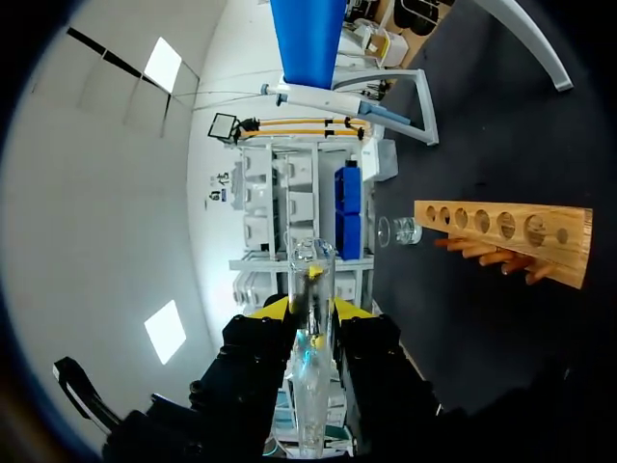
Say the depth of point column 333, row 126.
Its depth is about 195.6 cm.
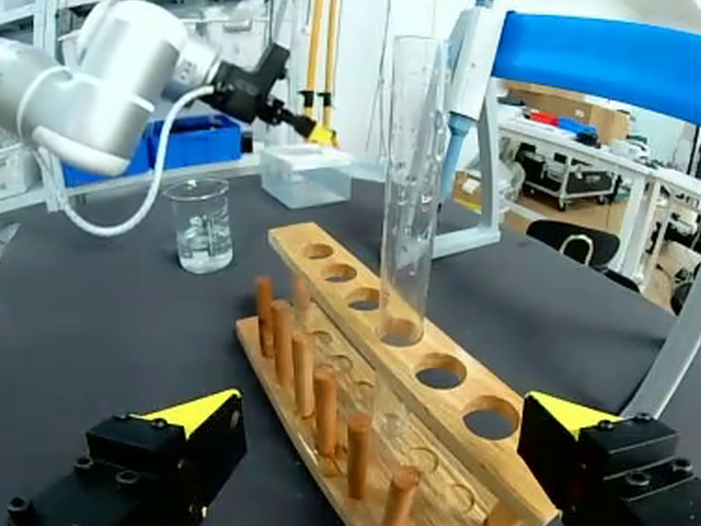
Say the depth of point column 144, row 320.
Its depth is about 30.7 cm.
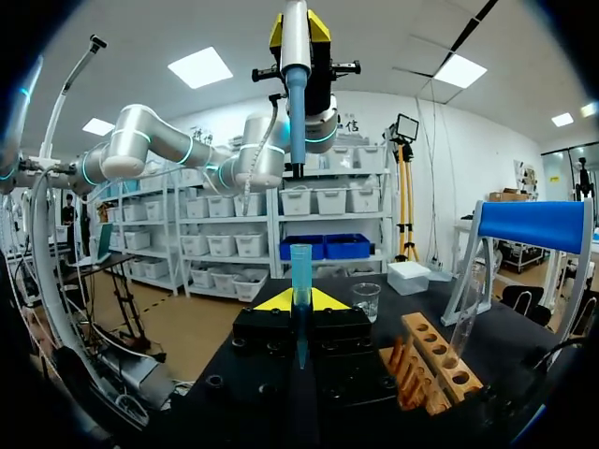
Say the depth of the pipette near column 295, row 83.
Its depth is about 12.3 cm.
